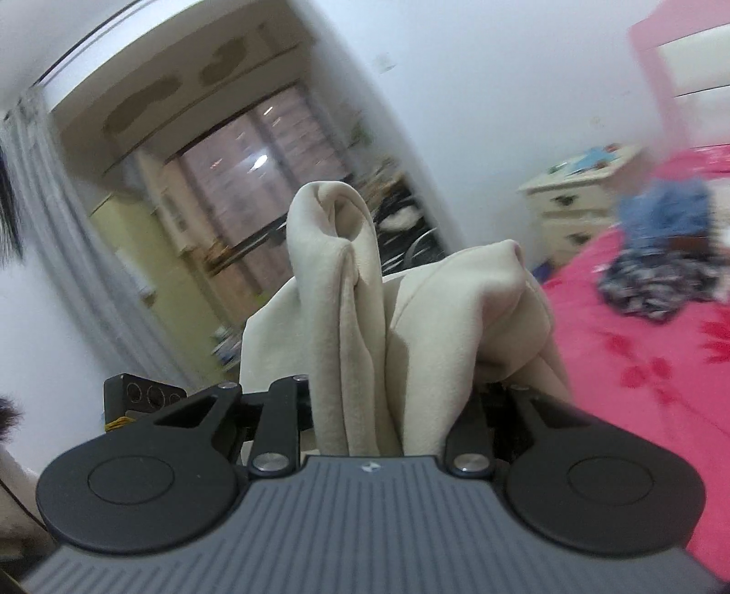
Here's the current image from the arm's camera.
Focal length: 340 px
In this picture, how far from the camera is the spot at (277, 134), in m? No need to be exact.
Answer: 3.1
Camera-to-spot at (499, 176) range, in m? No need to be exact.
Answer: 1.6
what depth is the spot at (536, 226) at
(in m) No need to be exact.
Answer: 1.5
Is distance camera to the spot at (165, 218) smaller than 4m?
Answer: yes
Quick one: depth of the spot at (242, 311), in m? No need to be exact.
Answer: 3.1
